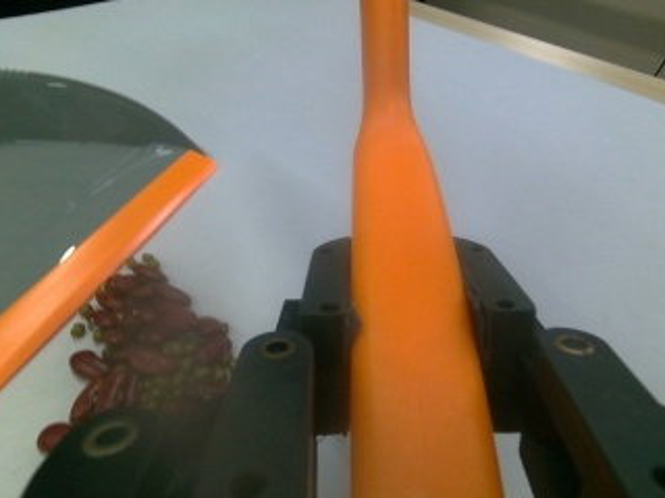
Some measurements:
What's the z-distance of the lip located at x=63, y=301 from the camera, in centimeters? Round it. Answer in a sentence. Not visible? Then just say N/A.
The camera is 17 cm from the lip located at x=63, y=301.

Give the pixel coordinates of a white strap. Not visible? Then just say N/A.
N/A

